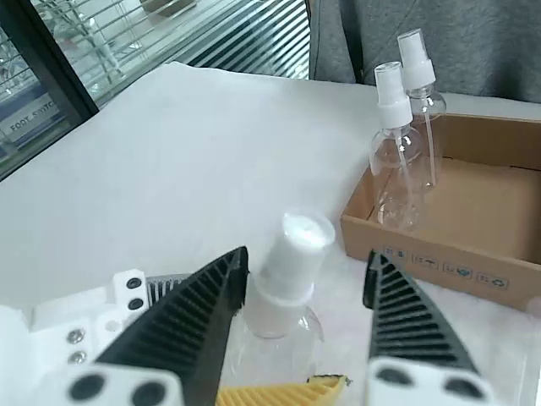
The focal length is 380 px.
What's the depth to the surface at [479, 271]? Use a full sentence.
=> Looking through the camera, the surface at [479, 271] is about 26.0 centimetres away.
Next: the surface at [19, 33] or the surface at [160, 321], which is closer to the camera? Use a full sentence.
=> Between the surface at [19, 33] and the surface at [160, 321], the one closer to the camera is the surface at [160, 321].
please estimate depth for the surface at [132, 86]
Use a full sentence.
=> The estimated depth of the surface at [132, 86] from the camera is 74.6 centimetres.
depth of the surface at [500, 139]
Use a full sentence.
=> Relative to the camera, the surface at [500, 139] sits at a depth of 34.6 centimetres.
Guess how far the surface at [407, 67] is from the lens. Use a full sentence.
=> Seen from the camera, the surface at [407, 67] lies at a depth of 28.9 centimetres.
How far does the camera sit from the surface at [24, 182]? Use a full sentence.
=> Relative to the camera, the surface at [24, 182] sits at a depth of 56.7 centimetres.
